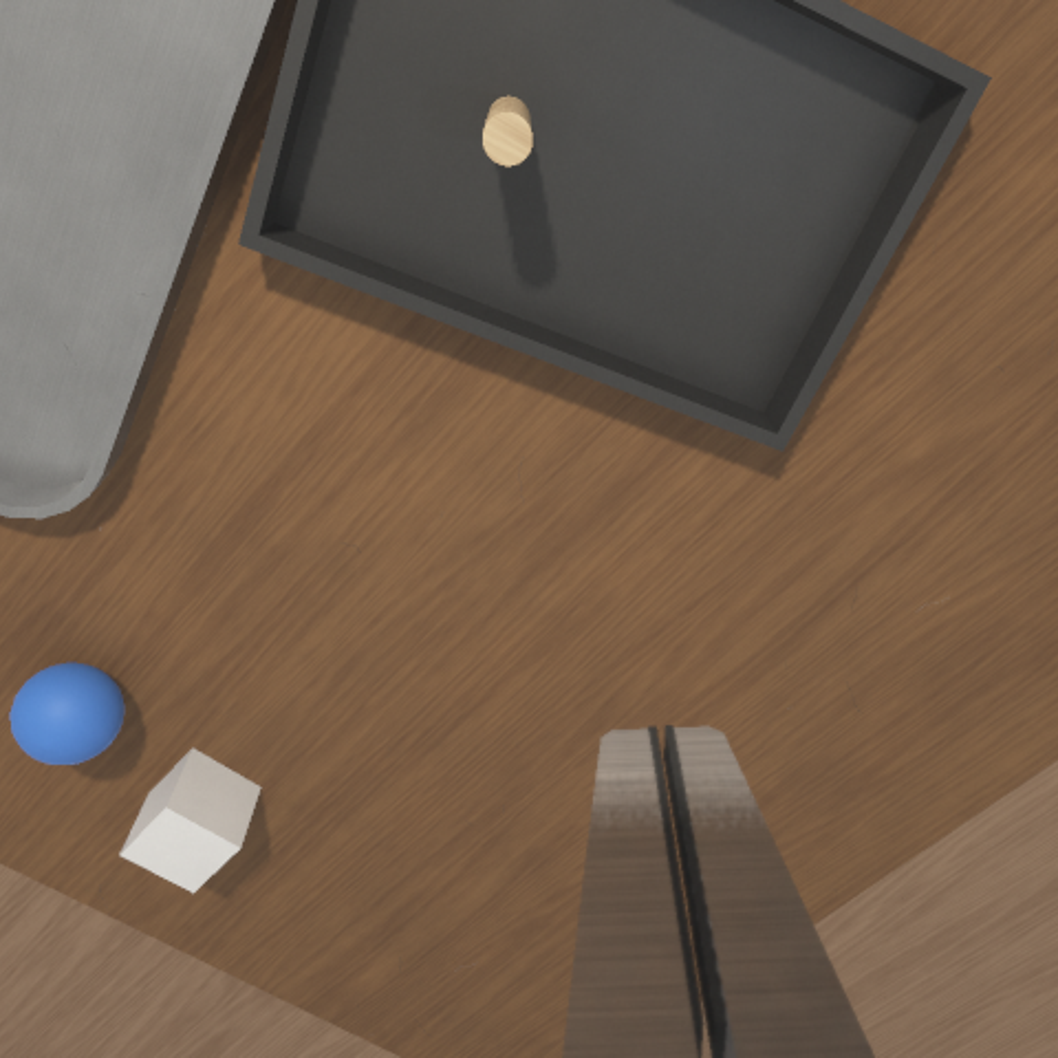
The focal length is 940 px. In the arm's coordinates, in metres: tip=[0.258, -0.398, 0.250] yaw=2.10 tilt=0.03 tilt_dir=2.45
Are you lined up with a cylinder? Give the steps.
Cylinder: at (508, 131)
Going straight down, the gripper lands at: (555, 207)
Error right in the picture ≈ -0.017 m
Error up in the picture ≈ 0.037 m
Picture right, in the arm's axes = (cos(yaw), sin(yaw)) = (cos(2.10), sin(2.10)) = (-0.505, 0.863)
Picture up, in the arm's axes = (-sin(yaw), cos(yaw)) = (-0.863, -0.505)
Move = error right × picture right + error up × picture up = -0.017 × (-0.505, 0.863) + 0.037 × (-0.863, -0.505) = (-0.023, -0.033) m
Target = tip + move = (0.258, -0.398) + (-0.023, -0.033) = (0.235, -0.431) m
Distance to move = √((-0.023)² + (-0.033)²) = 0.040 m
Lined up (within 0.02 m)? 0.040 ≥ 0.02, so no
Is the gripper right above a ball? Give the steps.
Ball: at (67, 715)
Going straight down, the gripper lands at: (555, 207)
Error right in the picture ≈ -0.242 m
Error up in the picture ≈ -0.218 m
Picture right, in the arm's axes = (cos(yaw), sin(yaw)) = (cos(2.10), sin(2.10)) = (-0.505, 0.863)
Picture up, in the arm's axes = (-sin(yaw), cos(yaw)) = (-0.863, -0.505)
Move = error right × picture right + error up × picture up = -0.242 × (-0.505, 0.863) + (-0.218) × (-0.863, -0.505) = (0.310, -0.099) m
Target = tip + move = (0.258, -0.398) + (0.310, -0.099) = (0.568, -0.497) m
Distance to move = √(0.310² + (-0.099)²) = 0.325 m
Lined up (within 0.02 m)? 0.325 ≥ 0.02, so no
